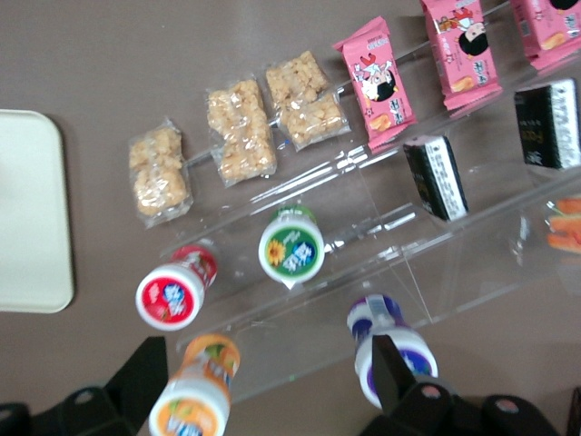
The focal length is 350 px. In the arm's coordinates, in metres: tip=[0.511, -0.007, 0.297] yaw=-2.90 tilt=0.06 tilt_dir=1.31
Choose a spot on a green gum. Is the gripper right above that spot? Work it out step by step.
Green gum: at (291, 247)
Going straight down, the gripper lands at: (288, 252)
Gap right in the image ≈ 0.003 m
Gap up in the image ≈ 0.004 m
Image right, in the arm's axes = (cos(yaw), sin(yaw)) = (cos(-2.90), sin(-2.90)) = (-0.971, -0.239)
Image up, in the arm's axes = (-sin(yaw), cos(yaw)) = (0.239, -0.971)
Move = gap right · image right + gap up · image up = 0.003 · (-0.971, -0.239) + 0.004 · (0.239, -0.971) = (-0.002, -0.005) m
New position = tip + move = (0.511, -0.007) + (-0.002, -0.005) = (0.509, -0.012) m
Distance to move = √((-0.002)² + (-0.005)²) = 0.005 m
Lined up (within 0.02 m)? 0.005 < 0.02, so yes
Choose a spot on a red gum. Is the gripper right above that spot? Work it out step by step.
Red gum: at (172, 293)
Going straight down, the gripper lands at: (288, 252)
Gap right in the image ≈ -0.098 m
Gap up in the image ≈ -0.034 m
Image right, in the arm's axes = (cos(yaw), sin(yaw)) = (cos(-2.90), sin(-2.90)) = (-0.971, -0.239)
Image up, in the arm's axes = (-sin(yaw), cos(yaw)) = (0.239, -0.971)
Move = gap right · image right + gap up · image up = -0.098 · (-0.971, -0.239) + (-0.034) · (0.239, -0.971) = (0.087, 0.056) m
New position = tip + move = (0.511, -0.007) + (0.087, 0.056) = (0.598, 0.049) m
Distance to move = √(0.087² + 0.056²) = 0.103 m
Lined up (within 0.02 m)? 0.103 ≥ 0.02, so no
